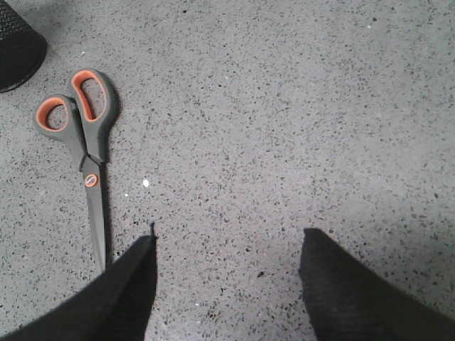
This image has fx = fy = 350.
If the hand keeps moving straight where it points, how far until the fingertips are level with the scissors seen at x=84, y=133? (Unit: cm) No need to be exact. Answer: It's 20 cm.
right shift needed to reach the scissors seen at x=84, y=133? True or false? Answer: false
